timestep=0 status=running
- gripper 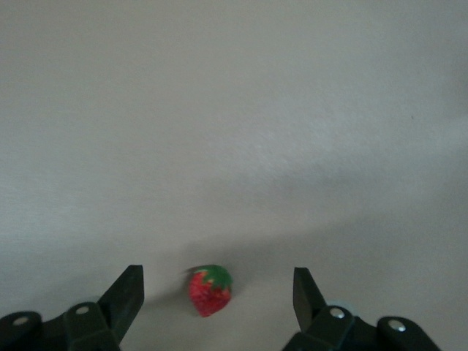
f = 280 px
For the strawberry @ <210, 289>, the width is 3.1 centimetres.
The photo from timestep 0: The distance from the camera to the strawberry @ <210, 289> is 19.4 centimetres.
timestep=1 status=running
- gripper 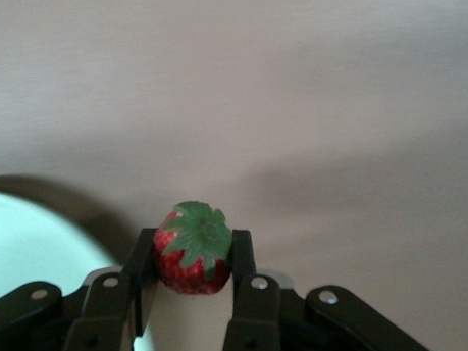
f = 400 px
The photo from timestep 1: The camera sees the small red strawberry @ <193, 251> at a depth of 13.3 centimetres.
